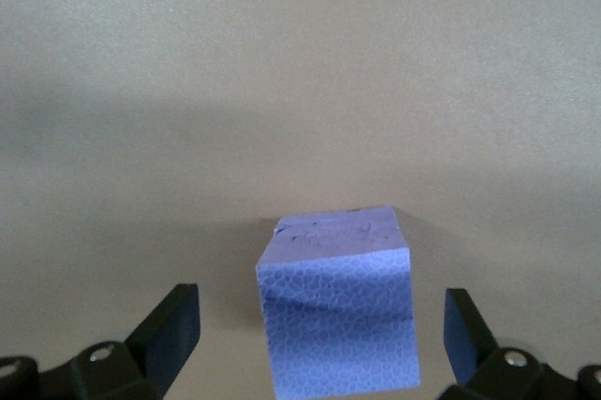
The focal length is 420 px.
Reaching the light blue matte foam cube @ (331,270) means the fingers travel 0.4 centimeters to the right, 1.8 centimeters up and 0.4 centimeters back.
